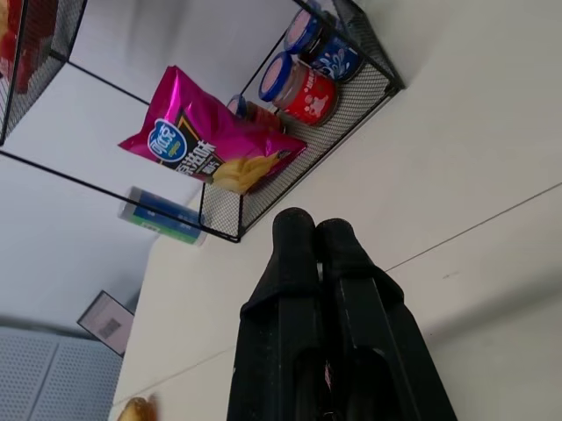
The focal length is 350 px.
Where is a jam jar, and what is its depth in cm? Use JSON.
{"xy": [299, 91], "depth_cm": 38.0}
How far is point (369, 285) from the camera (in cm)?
6.8
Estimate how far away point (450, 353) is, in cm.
19.7
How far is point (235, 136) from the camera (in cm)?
39.4
